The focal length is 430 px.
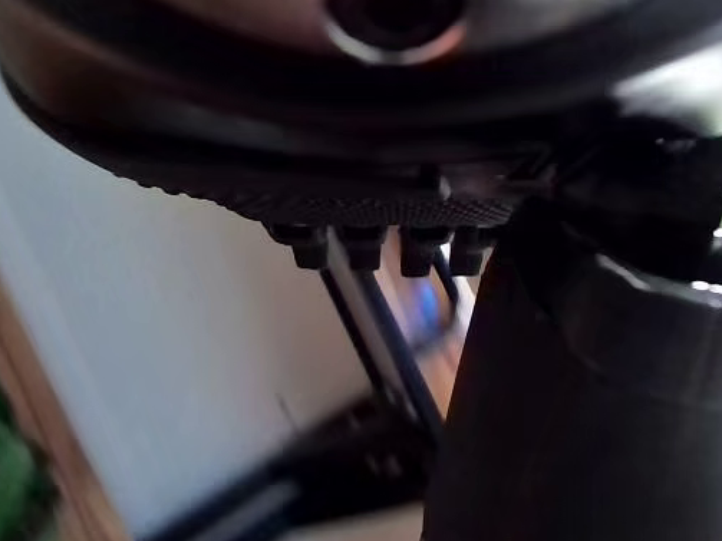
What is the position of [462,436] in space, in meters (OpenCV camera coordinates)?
(0.018, 0.030, 0.074)

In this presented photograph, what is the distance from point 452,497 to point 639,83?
0.069m

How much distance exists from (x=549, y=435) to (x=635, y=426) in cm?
1.1

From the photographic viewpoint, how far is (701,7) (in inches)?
1.53

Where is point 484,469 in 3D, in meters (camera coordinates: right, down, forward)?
(0.020, 0.033, 0.067)

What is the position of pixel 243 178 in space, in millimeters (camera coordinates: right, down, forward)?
(-17, -13, 65)

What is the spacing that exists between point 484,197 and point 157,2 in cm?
4.4

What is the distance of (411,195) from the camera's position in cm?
6.4

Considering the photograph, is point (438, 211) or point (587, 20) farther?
point (438, 211)

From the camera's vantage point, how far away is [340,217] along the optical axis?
79 mm

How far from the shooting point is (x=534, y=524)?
0.059 meters

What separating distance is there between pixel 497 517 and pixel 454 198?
5.1 centimetres

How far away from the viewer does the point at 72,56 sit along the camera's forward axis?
1.96 inches

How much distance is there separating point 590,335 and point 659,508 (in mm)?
25

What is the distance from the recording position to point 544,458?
0.191 ft

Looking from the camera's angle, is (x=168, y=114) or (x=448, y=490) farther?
(x=448, y=490)

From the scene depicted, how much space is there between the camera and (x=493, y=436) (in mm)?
66

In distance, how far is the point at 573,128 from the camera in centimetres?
5.0

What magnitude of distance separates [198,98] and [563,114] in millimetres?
41

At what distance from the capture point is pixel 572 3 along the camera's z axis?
4.1cm
